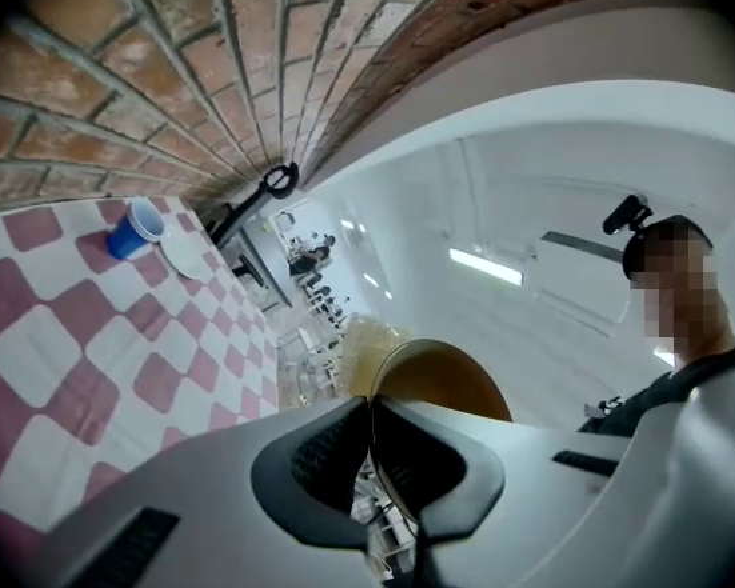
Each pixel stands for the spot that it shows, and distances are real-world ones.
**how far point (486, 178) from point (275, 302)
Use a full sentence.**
The actual distance between point (486, 178) and point (275, 302) is close to 239.4cm.

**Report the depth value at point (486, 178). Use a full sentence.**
The range from the camera to point (486, 178) is 182.8cm.

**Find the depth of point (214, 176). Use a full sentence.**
The distance from the camera to point (214, 176) is 51.3cm.

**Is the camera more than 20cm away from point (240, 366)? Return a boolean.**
true

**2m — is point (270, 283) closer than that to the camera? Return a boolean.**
true

